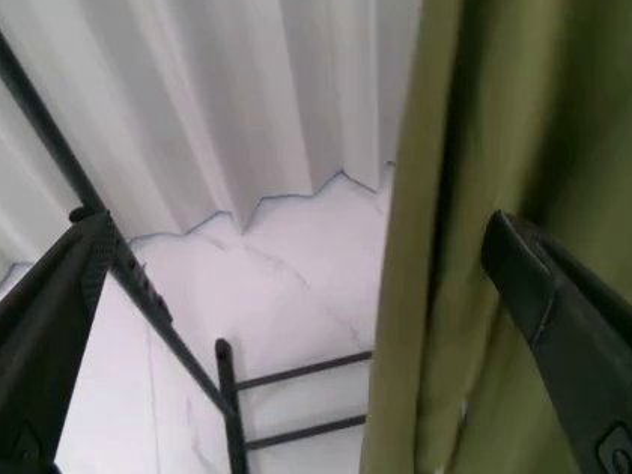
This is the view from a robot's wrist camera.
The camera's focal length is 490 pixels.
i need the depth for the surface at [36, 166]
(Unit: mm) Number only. 1102
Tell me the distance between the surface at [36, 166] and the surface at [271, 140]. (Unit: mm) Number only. 596
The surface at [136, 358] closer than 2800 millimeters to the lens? yes
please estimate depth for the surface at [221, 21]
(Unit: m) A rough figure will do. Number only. 1.03
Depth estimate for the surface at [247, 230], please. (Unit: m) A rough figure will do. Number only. 1.43
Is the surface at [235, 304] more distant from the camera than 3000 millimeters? no
